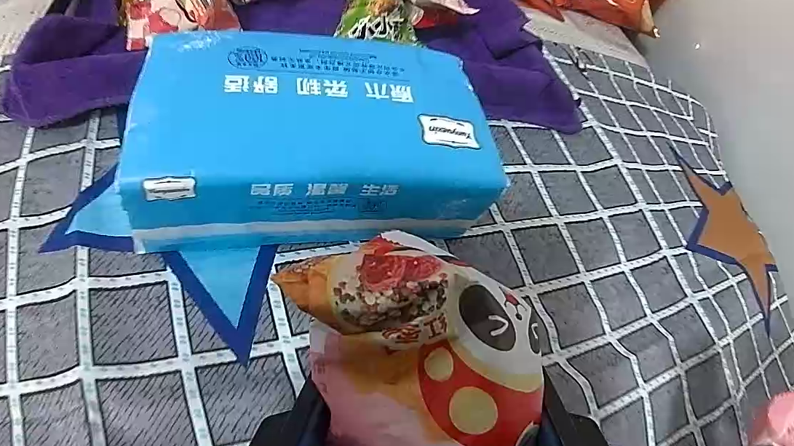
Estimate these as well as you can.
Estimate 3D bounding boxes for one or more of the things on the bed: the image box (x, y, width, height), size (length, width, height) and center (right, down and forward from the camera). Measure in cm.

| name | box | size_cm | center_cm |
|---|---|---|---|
| blue tissue pack | [116, 32, 391, 220] | [14.8, 7.9, 5.8] | [-3.9, -3.4, 19.2] |

